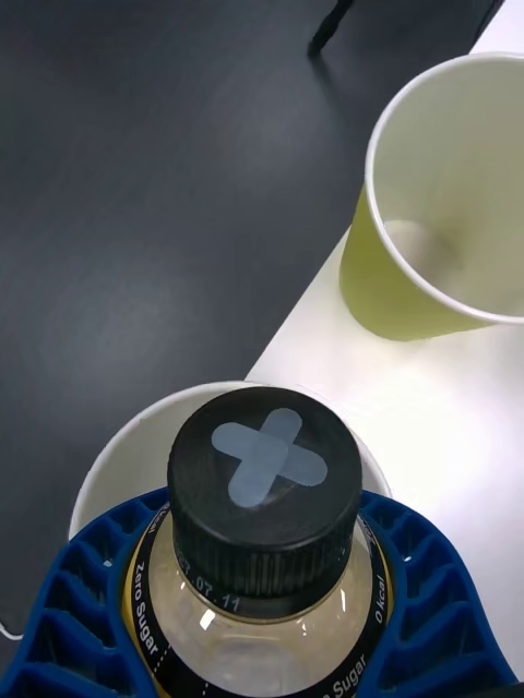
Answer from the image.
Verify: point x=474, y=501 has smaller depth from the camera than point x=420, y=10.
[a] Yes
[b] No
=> a
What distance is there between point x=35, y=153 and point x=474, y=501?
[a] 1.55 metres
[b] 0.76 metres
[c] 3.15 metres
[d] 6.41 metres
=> a
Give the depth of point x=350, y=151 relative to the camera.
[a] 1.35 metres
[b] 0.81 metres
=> a
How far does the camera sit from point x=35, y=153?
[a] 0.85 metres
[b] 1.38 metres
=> b
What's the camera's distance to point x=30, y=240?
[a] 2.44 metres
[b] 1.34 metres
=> b
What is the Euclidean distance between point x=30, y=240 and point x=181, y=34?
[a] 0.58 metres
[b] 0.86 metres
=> b
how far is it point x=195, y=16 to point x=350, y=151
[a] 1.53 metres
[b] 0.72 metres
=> b
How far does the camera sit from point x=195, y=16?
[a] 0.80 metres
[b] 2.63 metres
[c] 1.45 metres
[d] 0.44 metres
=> c
